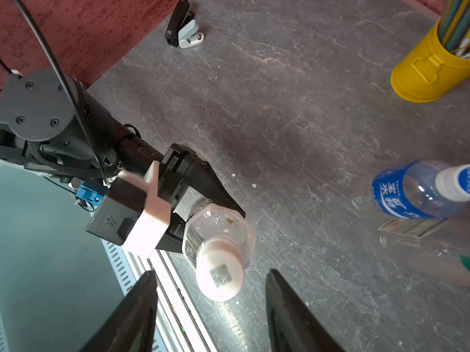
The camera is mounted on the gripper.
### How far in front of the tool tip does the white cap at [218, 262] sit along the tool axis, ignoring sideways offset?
2.4 centimetres forward.

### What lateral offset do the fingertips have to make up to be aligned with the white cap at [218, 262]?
It's 0.6 centimetres right.

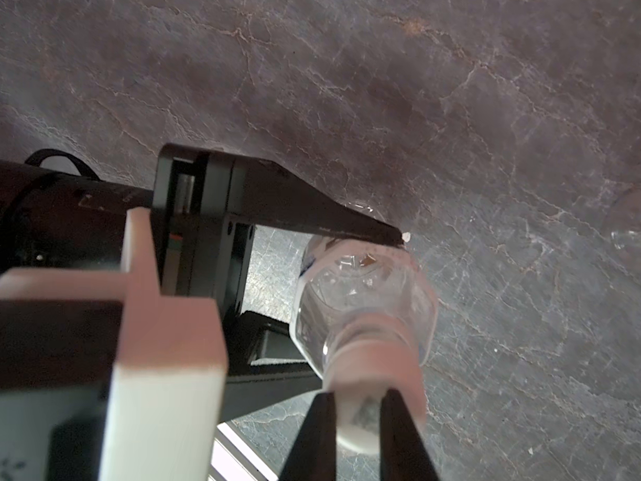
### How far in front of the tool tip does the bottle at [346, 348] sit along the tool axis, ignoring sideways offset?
1.2 centimetres forward.

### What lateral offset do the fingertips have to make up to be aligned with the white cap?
It's 0.5 centimetres right.

